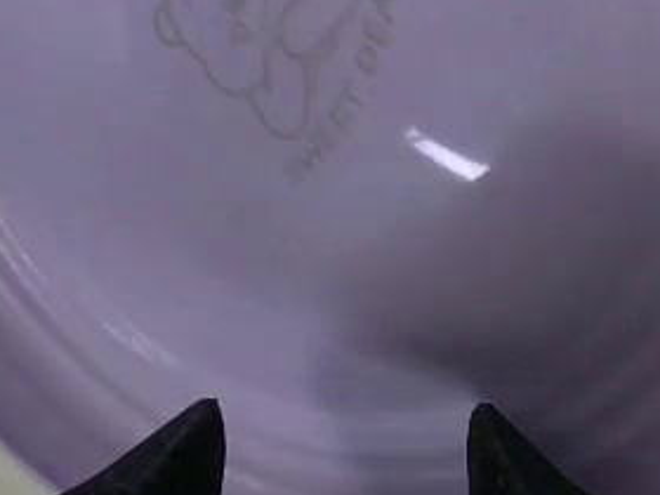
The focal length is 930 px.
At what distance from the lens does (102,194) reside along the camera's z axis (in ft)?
0.586

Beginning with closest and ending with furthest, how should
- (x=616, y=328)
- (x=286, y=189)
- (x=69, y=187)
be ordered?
(x=616, y=328) → (x=286, y=189) → (x=69, y=187)

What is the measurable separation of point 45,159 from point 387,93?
78mm

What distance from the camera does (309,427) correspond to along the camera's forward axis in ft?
0.555

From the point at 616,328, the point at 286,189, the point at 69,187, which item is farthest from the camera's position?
the point at 69,187

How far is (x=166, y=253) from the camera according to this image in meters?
0.175

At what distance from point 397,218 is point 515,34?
3.4 centimetres

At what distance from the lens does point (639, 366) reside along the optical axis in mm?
131

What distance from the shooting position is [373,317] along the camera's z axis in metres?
0.154

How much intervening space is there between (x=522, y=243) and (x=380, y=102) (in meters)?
0.030

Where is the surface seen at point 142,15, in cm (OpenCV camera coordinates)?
(-3.1, -3.8, 15.8)

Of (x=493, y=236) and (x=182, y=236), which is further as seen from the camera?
(x=182, y=236)

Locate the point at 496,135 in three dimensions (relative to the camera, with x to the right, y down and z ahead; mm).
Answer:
(24, -16, 131)

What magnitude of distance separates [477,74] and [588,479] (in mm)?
63

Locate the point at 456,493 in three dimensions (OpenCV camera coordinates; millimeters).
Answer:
(22, 42, 155)

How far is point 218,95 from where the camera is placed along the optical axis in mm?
156

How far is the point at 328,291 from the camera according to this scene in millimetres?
157

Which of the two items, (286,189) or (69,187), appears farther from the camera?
(69,187)

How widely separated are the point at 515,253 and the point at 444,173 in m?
0.016

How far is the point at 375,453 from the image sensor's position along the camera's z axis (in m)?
0.163

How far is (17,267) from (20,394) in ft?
0.090

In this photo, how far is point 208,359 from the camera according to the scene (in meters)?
0.178
